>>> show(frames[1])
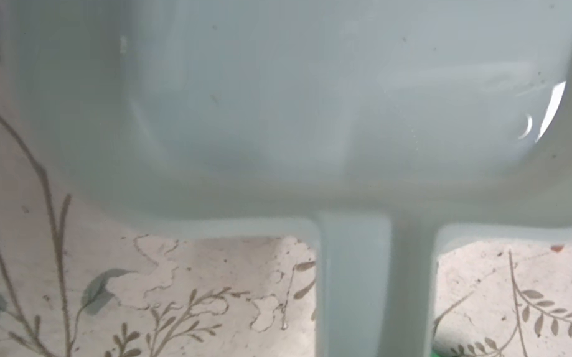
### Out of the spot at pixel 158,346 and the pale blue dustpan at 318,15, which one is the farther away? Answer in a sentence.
The spot at pixel 158,346 is further away.

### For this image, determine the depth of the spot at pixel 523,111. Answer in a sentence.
It's 97 mm away.

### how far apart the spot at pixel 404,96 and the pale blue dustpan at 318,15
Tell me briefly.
Approximately 27 mm.

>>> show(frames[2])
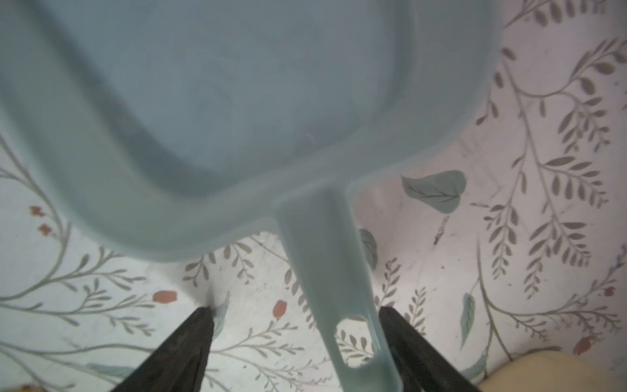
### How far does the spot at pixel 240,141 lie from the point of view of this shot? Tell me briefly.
Around 79 mm.

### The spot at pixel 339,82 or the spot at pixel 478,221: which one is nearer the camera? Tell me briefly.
the spot at pixel 339,82

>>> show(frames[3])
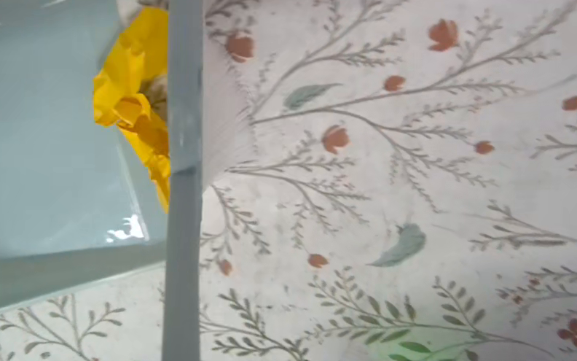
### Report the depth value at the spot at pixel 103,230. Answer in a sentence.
Its depth is about 229 mm.

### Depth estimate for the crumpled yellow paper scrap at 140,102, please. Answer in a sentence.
It's about 192 mm away.

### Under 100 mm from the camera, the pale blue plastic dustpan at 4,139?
no

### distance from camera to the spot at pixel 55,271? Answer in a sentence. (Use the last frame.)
I'd say 224 mm.

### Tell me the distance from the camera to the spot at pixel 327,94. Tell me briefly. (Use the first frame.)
Somewhere near 102 mm.

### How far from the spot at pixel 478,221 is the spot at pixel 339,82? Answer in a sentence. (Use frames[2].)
I'd say 90 mm.

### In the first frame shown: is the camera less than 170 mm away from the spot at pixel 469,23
yes

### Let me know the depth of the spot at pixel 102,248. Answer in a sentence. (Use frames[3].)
The depth is 232 mm.

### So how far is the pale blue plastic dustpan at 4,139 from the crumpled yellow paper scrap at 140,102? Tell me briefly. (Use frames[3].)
approx 74 mm

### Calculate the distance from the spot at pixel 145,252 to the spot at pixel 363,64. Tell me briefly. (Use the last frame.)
~127 mm

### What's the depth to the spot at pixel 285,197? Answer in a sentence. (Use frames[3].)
I'd say 230 mm.

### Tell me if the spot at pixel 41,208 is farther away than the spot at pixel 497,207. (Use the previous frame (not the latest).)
no

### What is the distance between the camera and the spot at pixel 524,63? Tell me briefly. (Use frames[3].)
Approximately 217 mm.

